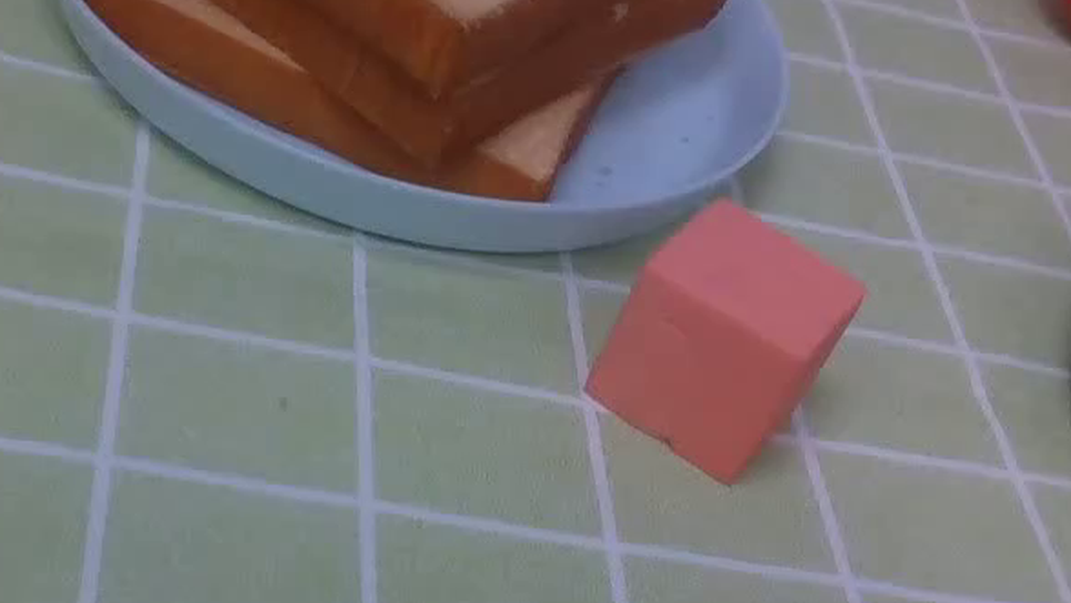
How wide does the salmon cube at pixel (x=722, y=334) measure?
Approximately 1.6in
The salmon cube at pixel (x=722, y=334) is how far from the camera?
Approximately 12.6in
